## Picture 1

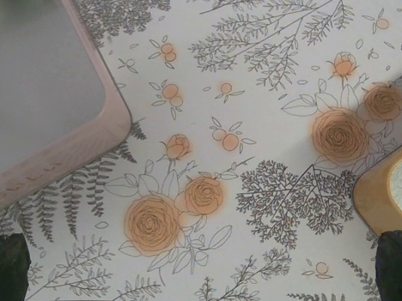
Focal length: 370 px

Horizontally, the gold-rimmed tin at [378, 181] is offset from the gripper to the right.
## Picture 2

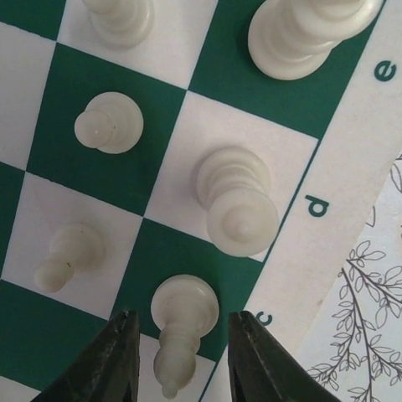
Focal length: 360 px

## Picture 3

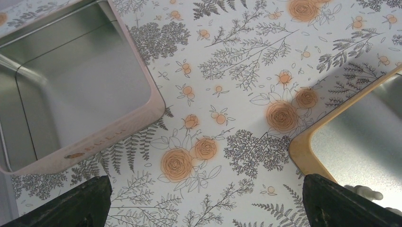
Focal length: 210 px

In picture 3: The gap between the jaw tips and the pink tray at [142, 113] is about 15.9 cm.
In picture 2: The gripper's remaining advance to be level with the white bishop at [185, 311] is 0.6 cm.
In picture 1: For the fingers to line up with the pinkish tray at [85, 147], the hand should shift 7.7 cm left.
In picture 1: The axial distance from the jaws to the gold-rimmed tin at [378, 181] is 10.2 cm.
